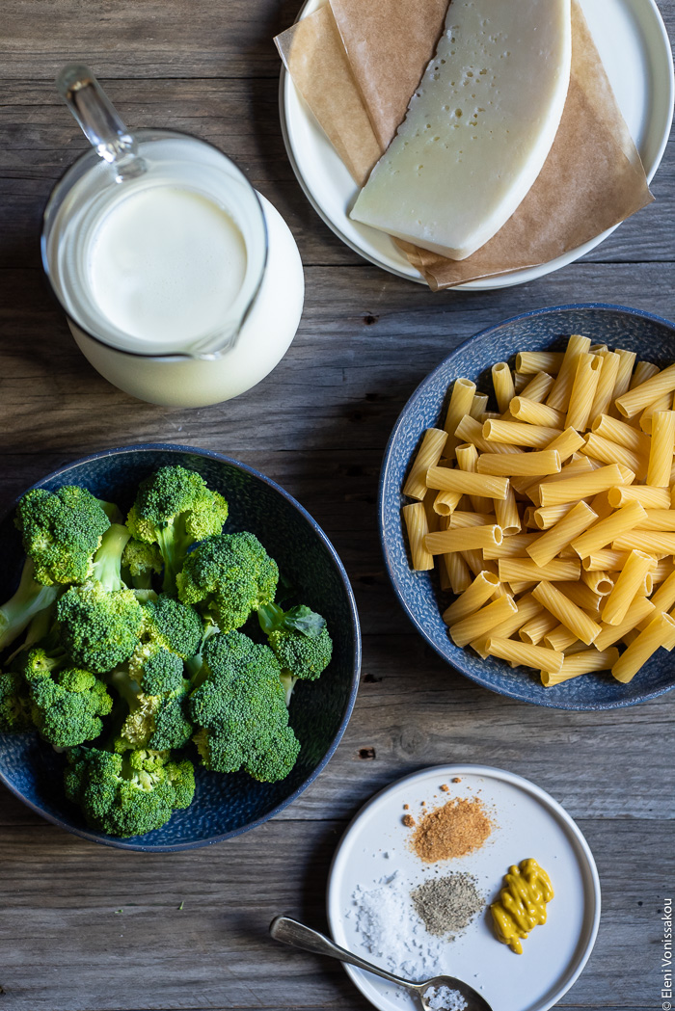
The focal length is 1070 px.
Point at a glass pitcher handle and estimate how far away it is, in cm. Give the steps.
Location: (100, 121)
Edge pixels: (65, 66), (136, 177)
Apparent span = sqrt((136 - 65)**2 + (177 - 66)**2) = 132 px
Actual span ~ 5.3 cm
Depth = focal length * actual span / apparent span = 1070 * 5.3 / 132 = 43.0 cm
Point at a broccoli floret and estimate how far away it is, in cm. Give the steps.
Location: (243, 710)
Edge pixels: (223, 634), (260, 781)
Apparent span = sqrt((260 - 223)**2 + (781 - 634)**2) = 152 px
Actual span ~ 7.8 cm
Depth = focal length * actual span / apparent span = 1070 * 7.8 / 152 = 54.9 cm
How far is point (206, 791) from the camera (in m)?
0.594
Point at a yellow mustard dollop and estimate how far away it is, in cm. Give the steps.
Location: (522, 903)
Edge pixels: (507, 944), (535, 861)
Apparent span = sqrt((535 - 507)**2 + (944 - 861)**2) = 88 px
Actual span ~ 5.1 cm
Depth = focal length * actual span / apparent span = 1070 * 5.1 / 88 = 62.0 cm
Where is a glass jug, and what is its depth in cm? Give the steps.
Location: (166, 260)
Edge pixels: (60, 75), (242, 390)
Apparent span = sqrt((242 - 60)**2 + (390 - 75)**2) = 364 px
Actual span ~ 15.7 cm
Depth = focal length * actual span / apparent span = 1070 * 15.7 / 364 = 46.2 cm
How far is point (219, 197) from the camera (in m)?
0.464
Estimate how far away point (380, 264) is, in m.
0.585
